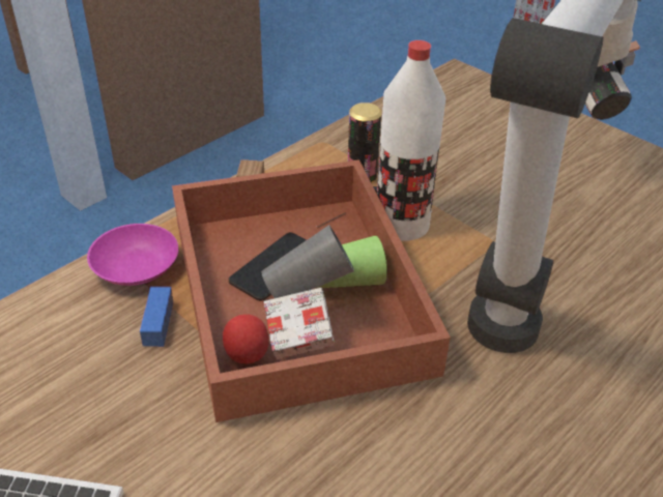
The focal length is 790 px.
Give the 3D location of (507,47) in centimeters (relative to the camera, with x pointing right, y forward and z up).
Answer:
(15.6, 70.3, 17.9)

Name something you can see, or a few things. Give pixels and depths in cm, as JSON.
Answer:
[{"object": "bowl", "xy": [133, 254], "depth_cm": 120.0}, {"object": "block", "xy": [156, 317], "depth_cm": 106.3}, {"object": "cup", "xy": [309, 265], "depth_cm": 101.7}, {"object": "bottle", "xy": [410, 143], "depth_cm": 112.3}]

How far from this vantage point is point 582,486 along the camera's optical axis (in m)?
0.915

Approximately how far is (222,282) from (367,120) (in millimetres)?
351

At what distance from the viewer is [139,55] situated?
2.687m

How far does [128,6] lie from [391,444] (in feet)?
6.707

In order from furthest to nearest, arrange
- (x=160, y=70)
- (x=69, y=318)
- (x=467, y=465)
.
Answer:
(x=160, y=70)
(x=69, y=318)
(x=467, y=465)

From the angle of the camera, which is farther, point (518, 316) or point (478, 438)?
point (518, 316)

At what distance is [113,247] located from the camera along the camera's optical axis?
1197 millimetres

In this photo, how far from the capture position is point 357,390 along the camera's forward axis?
1006 millimetres

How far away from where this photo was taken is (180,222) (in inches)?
45.20

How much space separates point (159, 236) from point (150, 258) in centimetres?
3.7

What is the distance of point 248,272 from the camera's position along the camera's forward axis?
1163 millimetres

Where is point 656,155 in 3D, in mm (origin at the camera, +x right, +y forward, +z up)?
(591, 1436, 169)

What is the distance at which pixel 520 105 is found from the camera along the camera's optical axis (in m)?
0.744

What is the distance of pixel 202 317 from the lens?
100.4cm

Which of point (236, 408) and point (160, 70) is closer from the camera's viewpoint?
point (236, 408)

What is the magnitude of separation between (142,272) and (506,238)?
54.4 cm
